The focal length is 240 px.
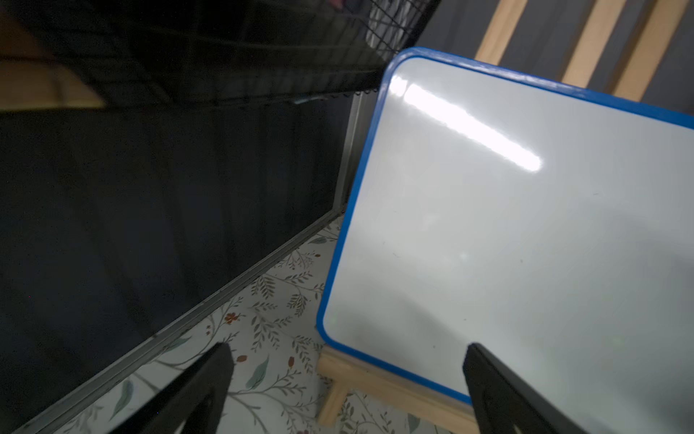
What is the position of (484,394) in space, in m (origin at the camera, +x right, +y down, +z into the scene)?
(0.047, 0.057, 0.082)

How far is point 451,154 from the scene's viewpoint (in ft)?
0.510

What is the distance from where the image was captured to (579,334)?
0.525 ft

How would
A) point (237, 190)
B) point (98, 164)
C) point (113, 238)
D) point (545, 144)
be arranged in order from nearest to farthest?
point (545, 144), point (98, 164), point (113, 238), point (237, 190)

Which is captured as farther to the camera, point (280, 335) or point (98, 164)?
point (280, 335)

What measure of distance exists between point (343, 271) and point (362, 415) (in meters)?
0.154

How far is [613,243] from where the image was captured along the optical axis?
0.147 meters

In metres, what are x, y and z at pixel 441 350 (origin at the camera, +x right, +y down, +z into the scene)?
(0.071, 0.094, 0.182)

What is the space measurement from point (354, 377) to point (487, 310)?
10.6 cm

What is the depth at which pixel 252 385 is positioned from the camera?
0.781 feet

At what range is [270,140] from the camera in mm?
316

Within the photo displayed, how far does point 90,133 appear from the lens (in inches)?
7.03

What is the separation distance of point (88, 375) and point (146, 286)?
0.084 metres

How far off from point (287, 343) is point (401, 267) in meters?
0.176

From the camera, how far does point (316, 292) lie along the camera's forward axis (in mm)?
333

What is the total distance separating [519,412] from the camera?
6.5 centimetres

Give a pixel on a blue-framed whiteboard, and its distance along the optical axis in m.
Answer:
(525,245), 0.157 m

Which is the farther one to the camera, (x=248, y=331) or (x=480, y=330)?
(x=248, y=331)
